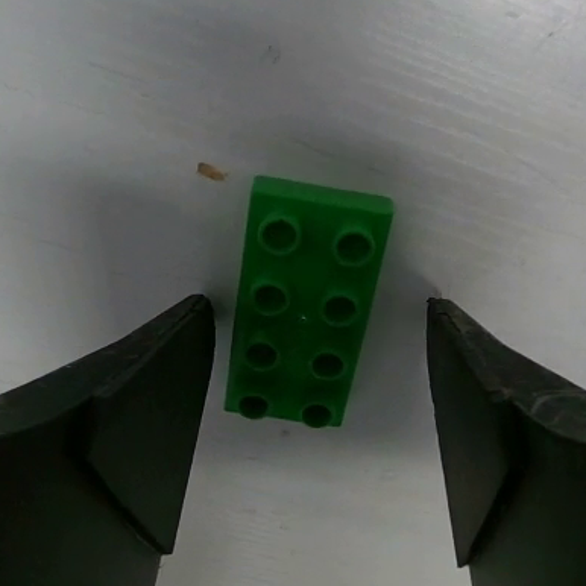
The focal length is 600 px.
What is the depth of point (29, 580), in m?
0.068
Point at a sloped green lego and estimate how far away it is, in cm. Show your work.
Location: (315, 239)
Endpoints: (238, 293), (368, 316)
Span in the image = sqrt((368 - 238)^2 + (316 - 293)^2) = 132 px
True span ≈ 3.1 cm
Depth = focal length * true span / span in the image = 600 * 3.1 / 132 = 14.1 cm
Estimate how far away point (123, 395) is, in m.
0.089
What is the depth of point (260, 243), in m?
0.128
